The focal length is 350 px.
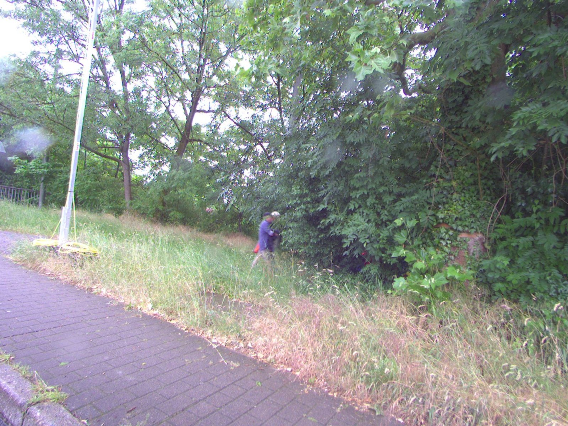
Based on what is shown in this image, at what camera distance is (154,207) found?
14467mm

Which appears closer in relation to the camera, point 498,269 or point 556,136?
point 556,136

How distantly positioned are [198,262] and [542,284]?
5.35m

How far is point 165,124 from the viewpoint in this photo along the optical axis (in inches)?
594

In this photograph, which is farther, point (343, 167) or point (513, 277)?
point (343, 167)

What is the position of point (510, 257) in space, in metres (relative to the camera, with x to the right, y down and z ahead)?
(2.57, 0.49, 3.91)

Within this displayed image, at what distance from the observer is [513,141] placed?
10.0ft

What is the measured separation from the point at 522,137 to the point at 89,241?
6.32 meters

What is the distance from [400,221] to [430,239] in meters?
0.49

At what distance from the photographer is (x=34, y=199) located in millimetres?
21235

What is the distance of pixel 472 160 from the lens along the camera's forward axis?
4.13m

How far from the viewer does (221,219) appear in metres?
15.8

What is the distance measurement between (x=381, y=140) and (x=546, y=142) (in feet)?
5.45

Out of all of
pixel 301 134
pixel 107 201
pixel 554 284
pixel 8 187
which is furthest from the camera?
pixel 8 187

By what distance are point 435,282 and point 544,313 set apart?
117 cm

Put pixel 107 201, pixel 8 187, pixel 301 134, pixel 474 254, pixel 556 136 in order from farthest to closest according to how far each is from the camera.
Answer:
pixel 8 187 → pixel 107 201 → pixel 301 134 → pixel 474 254 → pixel 556 136

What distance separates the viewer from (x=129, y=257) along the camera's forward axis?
624 centimetres

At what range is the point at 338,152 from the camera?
4.42m

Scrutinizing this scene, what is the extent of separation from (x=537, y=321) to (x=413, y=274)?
1.26 m

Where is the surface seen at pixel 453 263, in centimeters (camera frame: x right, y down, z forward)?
(200, 58, 408)

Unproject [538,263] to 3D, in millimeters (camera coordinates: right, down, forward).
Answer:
(2675, 515, 3608)

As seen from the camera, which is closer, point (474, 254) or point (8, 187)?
point (474, 254)

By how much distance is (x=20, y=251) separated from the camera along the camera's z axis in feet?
19.6
